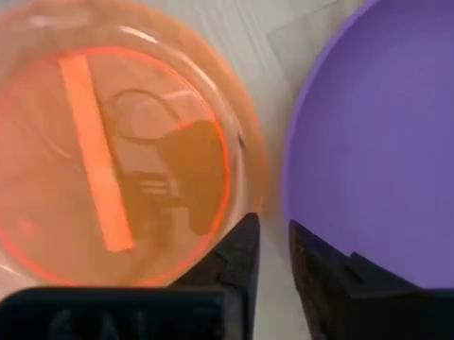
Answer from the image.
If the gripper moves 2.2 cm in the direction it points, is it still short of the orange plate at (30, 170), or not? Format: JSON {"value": true}
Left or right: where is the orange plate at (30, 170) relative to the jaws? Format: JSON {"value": "left"}
